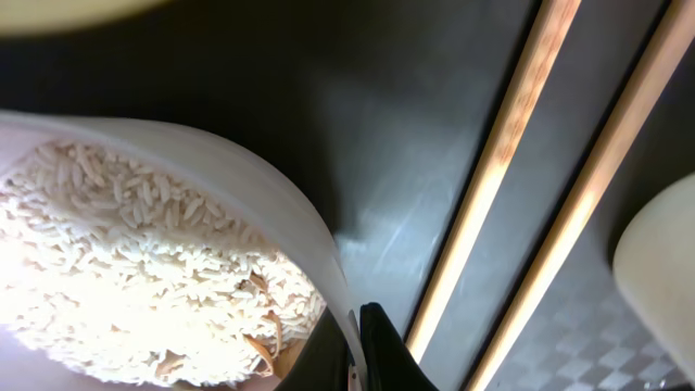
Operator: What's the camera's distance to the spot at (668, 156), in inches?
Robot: 4.1 inches
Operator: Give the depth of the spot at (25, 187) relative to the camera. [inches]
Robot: 3.6 inches
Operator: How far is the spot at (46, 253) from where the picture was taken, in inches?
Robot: 3.8 inches
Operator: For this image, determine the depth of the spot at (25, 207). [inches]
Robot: 3.7 inches
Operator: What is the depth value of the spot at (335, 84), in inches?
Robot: 3.5 inches
